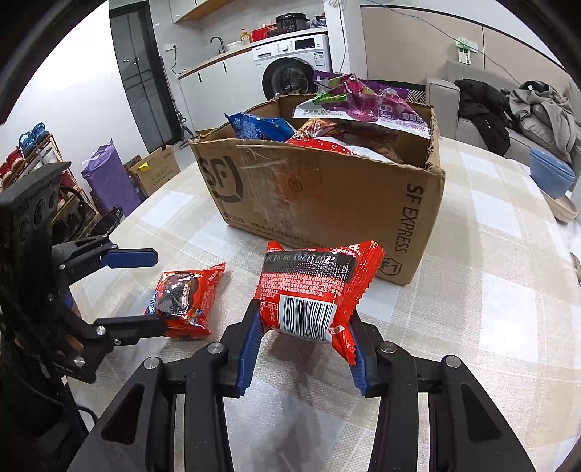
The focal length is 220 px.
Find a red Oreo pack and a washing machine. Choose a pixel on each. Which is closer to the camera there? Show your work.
Red Oreo pack: at (309, 292), depth ≈ 9.7 cm
Washing machine: at (287, 64), depth ≈ 140.3 cm
Depths: 9.7 < 140.3
Closer to the camera: red Oreo pack
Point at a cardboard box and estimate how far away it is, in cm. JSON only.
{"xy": [299, 197], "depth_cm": 16.2}
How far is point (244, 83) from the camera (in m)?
1.712
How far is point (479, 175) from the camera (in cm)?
27.0
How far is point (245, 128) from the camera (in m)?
0.185
